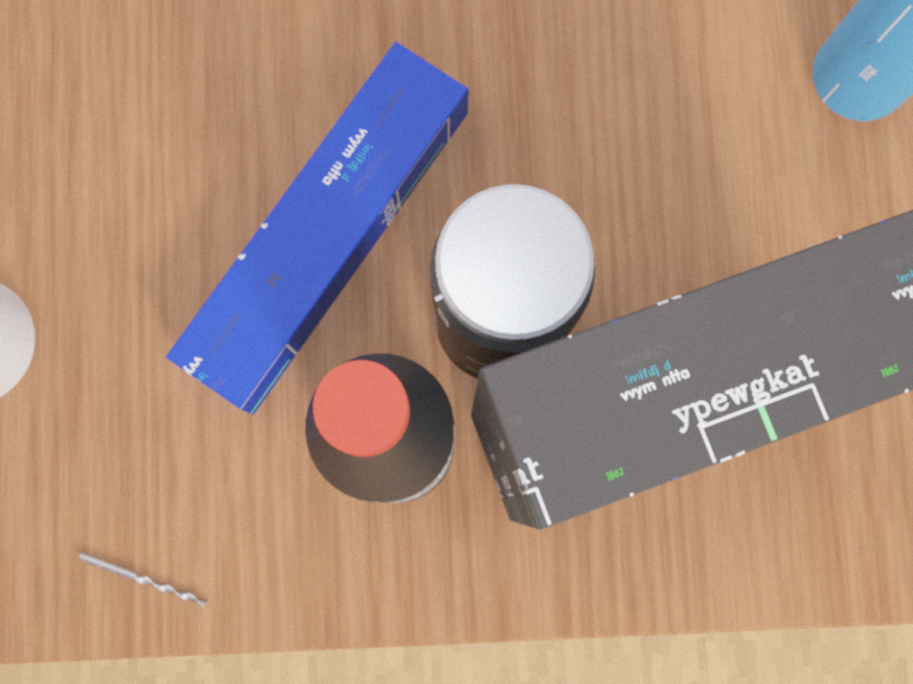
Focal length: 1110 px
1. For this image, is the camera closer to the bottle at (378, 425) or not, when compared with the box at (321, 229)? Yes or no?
Yes
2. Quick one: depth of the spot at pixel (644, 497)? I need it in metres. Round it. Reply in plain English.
Along the camera's viewing axis, the spot at pixel (644, 497) is 0.58m out.
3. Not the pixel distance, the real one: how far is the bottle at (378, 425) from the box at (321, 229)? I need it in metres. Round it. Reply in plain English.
The bottle at (378, 425) and the box at (321, 229) sit about 0.23m from each other.
